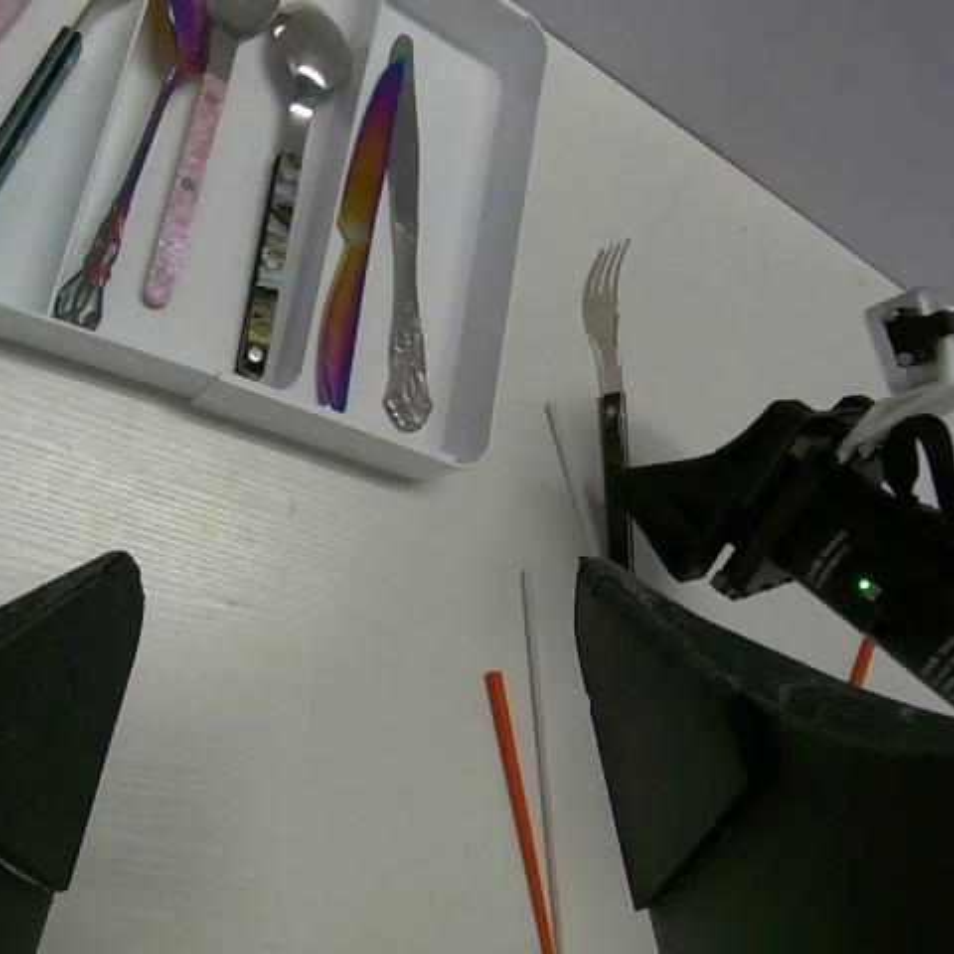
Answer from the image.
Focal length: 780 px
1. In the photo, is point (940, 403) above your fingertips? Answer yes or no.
Yes
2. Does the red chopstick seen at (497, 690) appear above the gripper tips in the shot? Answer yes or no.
No
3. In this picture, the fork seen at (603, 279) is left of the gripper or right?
right
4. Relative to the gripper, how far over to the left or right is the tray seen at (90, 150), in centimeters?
12.4 left
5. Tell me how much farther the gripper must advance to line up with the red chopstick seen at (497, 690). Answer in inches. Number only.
3.6
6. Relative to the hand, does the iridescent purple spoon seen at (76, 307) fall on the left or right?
left
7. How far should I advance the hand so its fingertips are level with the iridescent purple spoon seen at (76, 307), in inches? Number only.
6.9
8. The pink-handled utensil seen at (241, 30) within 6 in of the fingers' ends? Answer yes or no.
No
